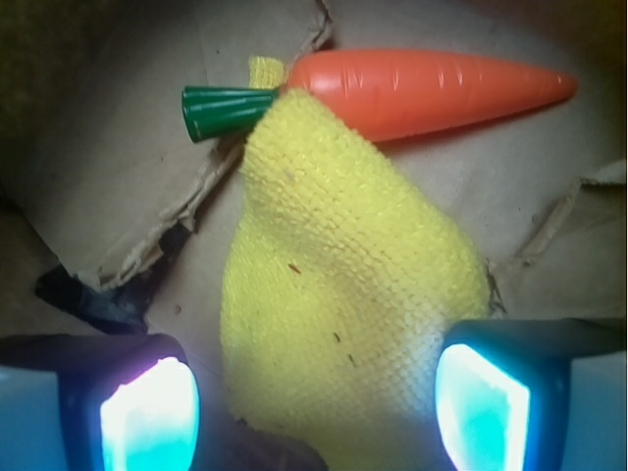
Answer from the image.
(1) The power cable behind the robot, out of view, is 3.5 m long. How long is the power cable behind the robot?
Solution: The power cable is 3.5 m long.
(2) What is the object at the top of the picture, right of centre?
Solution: A toy carrot
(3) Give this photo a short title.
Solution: Toy carrot and yellow cloth on cardboard
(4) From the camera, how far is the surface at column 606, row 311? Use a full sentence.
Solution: In this image, the depth of the surface at column 606, row 311 is roughly 9.7 cm.
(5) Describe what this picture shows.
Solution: An orange toy carrot with a green top and a yellow cloth lie on worn cardboard, with two glowing gripper fingers at the bottom corners.
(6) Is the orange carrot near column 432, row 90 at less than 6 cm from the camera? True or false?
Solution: false
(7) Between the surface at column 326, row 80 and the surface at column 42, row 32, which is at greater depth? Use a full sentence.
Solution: For the surface at column 326, row 80 versus the surface at column 42, row 32, the deeper object is the surface at column 42, row 32.
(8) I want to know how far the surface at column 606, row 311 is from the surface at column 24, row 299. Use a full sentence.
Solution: A straight line from the surface at column 606, row 311 to the surface at column 24, row 299 would be 20.3 cm long.
